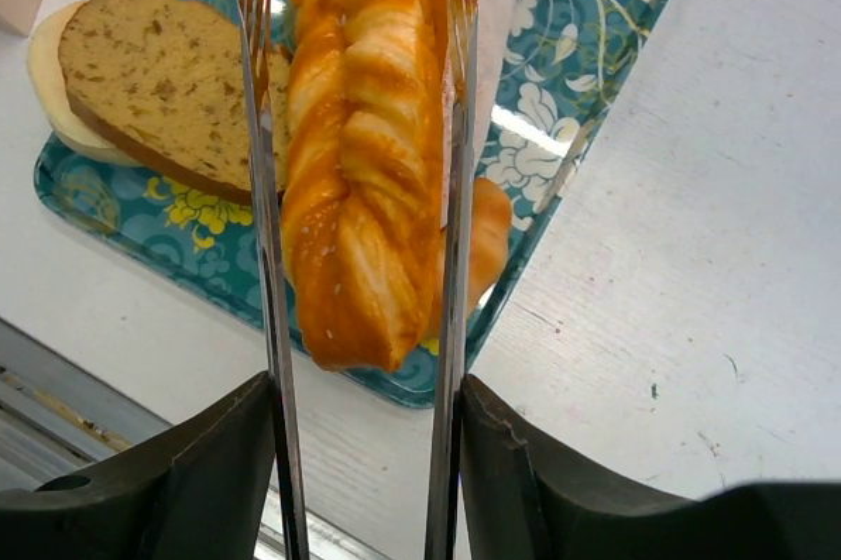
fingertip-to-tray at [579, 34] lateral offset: 112mm right
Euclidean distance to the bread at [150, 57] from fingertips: 200mm
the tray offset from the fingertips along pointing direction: 244mm
